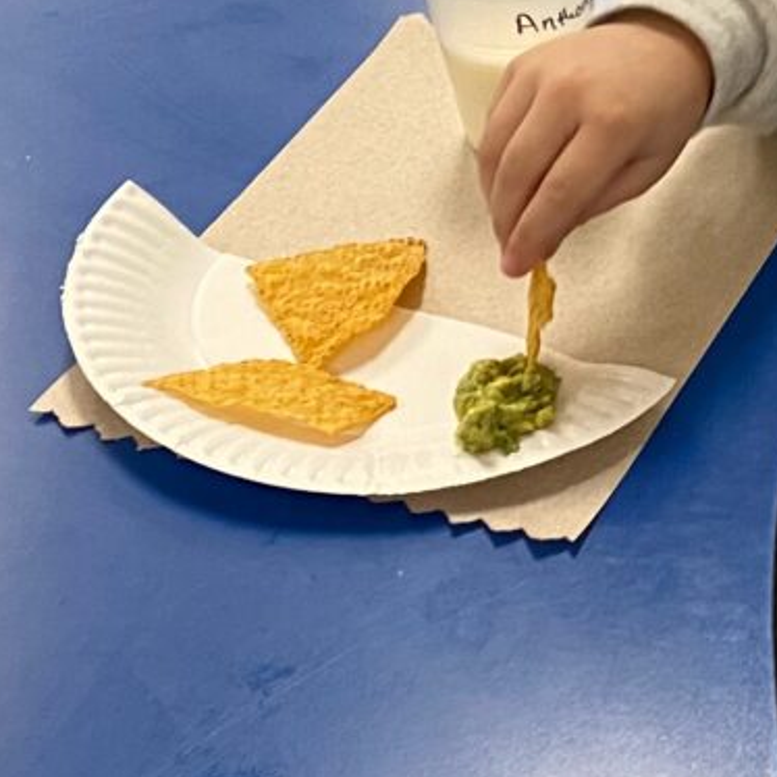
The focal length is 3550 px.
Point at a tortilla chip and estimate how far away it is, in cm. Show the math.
Position in the image: (279, 397)
Endpoints: (150, 381), (387, 410)
Size in pixels = √((387 - 150)² + (410 - 381)²) = 239 px
True size ≈ 7.5 cm
Depth = focal length · true size / size in pixels = 3550 · 7.5 / 239 = 111.4 cm
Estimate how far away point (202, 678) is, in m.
1.05
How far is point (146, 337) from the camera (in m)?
1.16
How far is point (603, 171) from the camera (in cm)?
114.2
